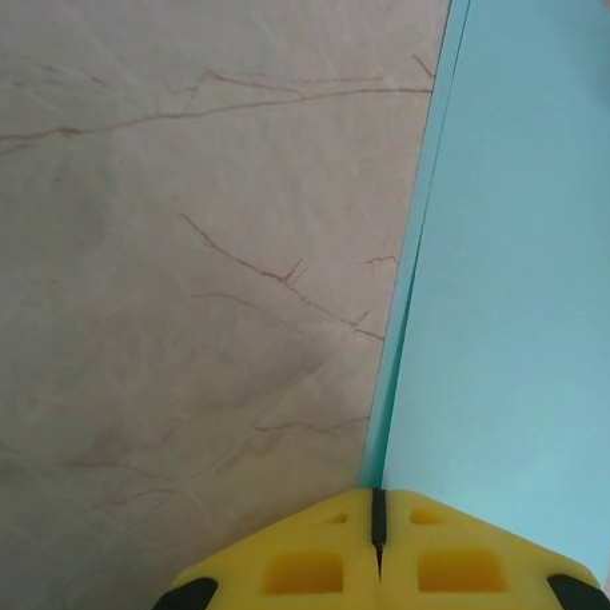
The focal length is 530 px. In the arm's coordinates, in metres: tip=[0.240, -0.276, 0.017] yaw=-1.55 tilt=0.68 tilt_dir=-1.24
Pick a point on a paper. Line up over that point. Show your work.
Paper: at (545, 259)
Where the gripper would land: (371, 514)
Offset right in the image ≈ 0.043 m
Offset up in the image ≈ 0.042 m
Image right, in the arm's axes = (cos(yaw), sin(yaw)) = (cos(-1.55), sin(-1.55)) = (0.021, -1.000)
Image up, in the arm's axes = (-sin(yaw), cos(yaw)) = (1.000, 0.021)
Move = offset right · image right + offset up · image up = 0.043 · (0.021, -1.000) + 0.042 · (1.000, 0.021) = (0.043, -0.042) m
New position = tip + move = (0.240, -0.276) + (0.043, -0.042) = (0.283, -0.318) m
Distance to move = √(0.043² + (-0.042)²) = 0.060 m
Lined up before the move (within 0.02 m)? 0.060 ≥ 0.02, so no
